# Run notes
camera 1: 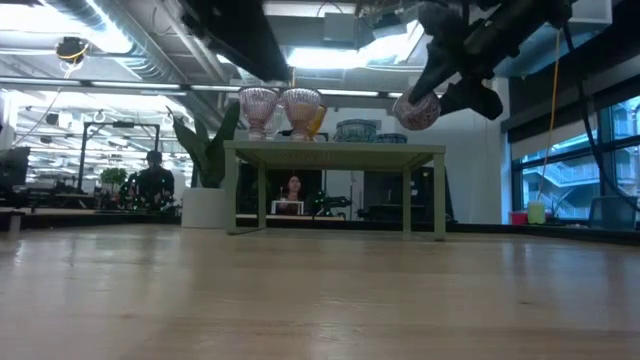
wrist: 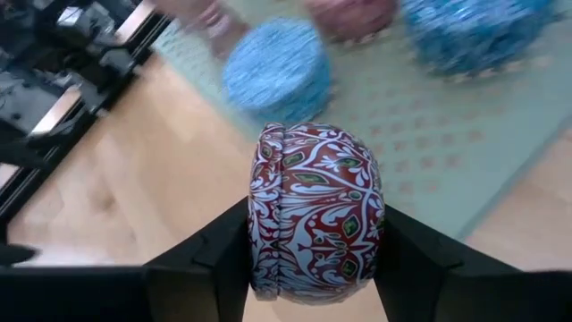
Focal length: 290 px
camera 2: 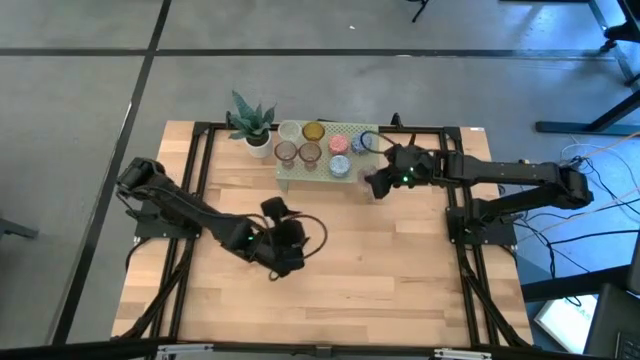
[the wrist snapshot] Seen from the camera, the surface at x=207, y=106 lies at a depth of 43.5 cm.
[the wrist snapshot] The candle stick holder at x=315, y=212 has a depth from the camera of 7.7 cm.
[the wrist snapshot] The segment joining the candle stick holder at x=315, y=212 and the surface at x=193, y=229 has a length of 31.8 cm.
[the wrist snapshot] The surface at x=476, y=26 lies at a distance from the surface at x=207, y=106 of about 36.8 cm.
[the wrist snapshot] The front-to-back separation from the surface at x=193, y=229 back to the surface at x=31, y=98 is 225.7 cm.
